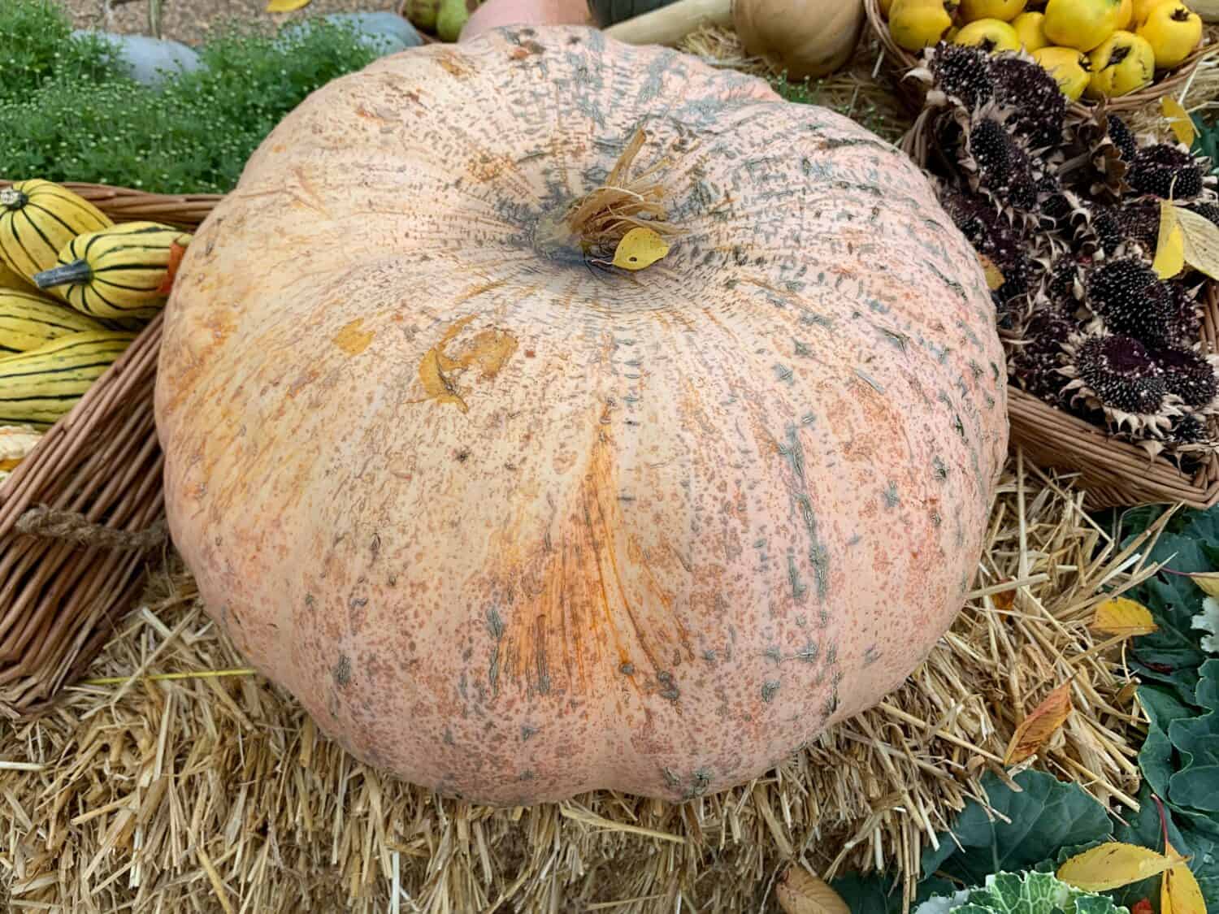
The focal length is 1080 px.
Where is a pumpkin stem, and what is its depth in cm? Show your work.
Pixel: (611, 209)
Edges: (548, 251), (667, 163)
Size in the image = sqrt((667 - 548)^2 + (251 - 163)^2) = 148 px
True size ≈ 10.4 cm
Depth = focal length * true size / size in the image = 1080 * 10.4 / 148 = 75.9 cm
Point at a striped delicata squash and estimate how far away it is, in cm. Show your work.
Pixel: (117, 270)
Edges: (39, 288), (188, 243)
Size in the image = sqrt((188 - 39)^2 + (288 - 243)^2) = 156 px
True size ≈ 13.5 cm
Depth = focal length * true size / size in the image = 1080 * 13.5 / 156 = 93.5 cm
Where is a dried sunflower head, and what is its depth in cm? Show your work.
Pixel: (1119, 383)
Edges: (1068, 341), (1169, 423)
Size in the image = sqrt((1169 - 1068)^2 + (423 - 341)^2) = 130 px
True size ≈ 12.0 cm
Depth = focal length * true size / size in the image = 1080 * 12.0 / 130 = 99.7 cm
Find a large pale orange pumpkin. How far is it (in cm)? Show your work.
Pixel: (578, 417)
Edges: (163, 374), (999, 465)
Size in the image = sqrt((999 - 163)^2 + (465 - 374)^2) = 841 px
True size ≈ 55.3 cm
Depth = focal length * true size / size in the image = 1080 * 55.3 / 841 = 71.0 cm
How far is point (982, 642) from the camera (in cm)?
95.6
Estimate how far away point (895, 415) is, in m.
0.71
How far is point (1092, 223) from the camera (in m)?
1.09
